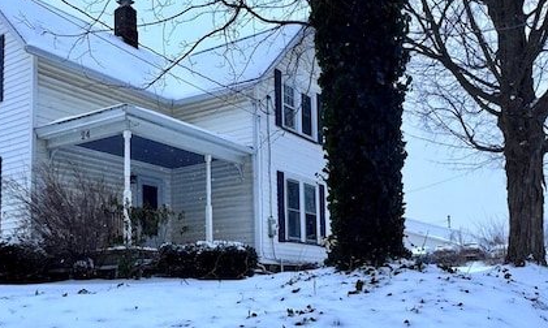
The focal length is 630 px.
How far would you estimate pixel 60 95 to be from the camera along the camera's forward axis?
12651mm

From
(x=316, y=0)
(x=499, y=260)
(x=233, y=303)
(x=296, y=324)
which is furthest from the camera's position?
(x=499, y=260)

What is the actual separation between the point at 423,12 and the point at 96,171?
722 centimetres

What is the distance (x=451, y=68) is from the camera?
978cm

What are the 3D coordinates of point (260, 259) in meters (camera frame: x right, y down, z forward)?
(-0.28, 2.08, 13.56)

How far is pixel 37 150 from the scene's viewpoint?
1182 cm

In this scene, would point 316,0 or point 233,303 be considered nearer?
point 233,303

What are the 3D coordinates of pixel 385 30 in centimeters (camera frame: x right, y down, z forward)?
(120, -143, 668)

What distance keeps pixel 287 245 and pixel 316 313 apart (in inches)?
410

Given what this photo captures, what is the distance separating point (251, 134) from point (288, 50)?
2.53m

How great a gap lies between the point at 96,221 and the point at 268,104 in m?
6.41

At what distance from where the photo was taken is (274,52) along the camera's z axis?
15168 mm

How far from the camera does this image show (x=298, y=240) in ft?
49.4

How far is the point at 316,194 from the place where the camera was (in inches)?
636

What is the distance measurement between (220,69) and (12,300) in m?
11.4

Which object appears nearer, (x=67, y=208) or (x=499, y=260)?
(x=67, y=208)

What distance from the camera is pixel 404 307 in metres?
4.32

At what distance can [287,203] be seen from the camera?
14.8 meters

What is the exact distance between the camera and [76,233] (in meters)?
8.83

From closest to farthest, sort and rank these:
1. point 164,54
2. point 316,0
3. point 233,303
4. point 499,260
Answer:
point 233,303 → point 316,0 → point 164,54 → point 499,260

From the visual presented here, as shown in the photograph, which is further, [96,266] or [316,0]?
[96,266]

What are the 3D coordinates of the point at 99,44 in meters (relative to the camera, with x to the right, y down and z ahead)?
(-4.05, -2.77, 14.74)

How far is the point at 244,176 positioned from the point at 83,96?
151 inches
